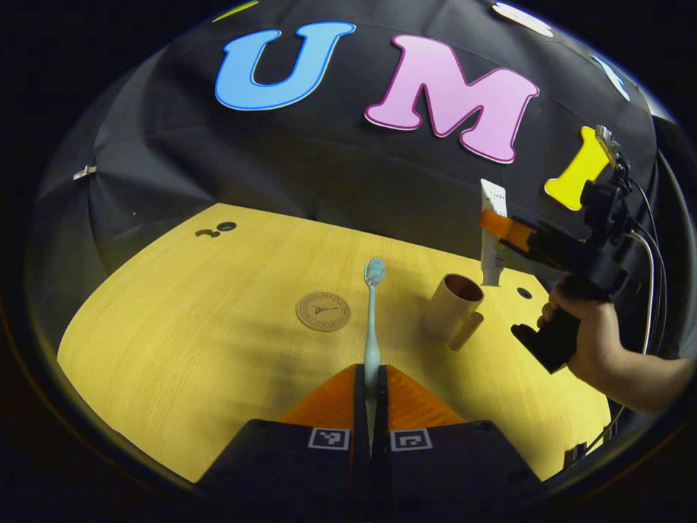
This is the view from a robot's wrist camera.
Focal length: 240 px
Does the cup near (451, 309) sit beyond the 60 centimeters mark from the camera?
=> no
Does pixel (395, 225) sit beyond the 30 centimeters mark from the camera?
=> yes
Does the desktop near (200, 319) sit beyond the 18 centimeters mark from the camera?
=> yes
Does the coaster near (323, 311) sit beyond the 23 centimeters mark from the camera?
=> yes
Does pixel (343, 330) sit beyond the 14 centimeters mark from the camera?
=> yes
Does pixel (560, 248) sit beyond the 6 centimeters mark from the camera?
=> yes
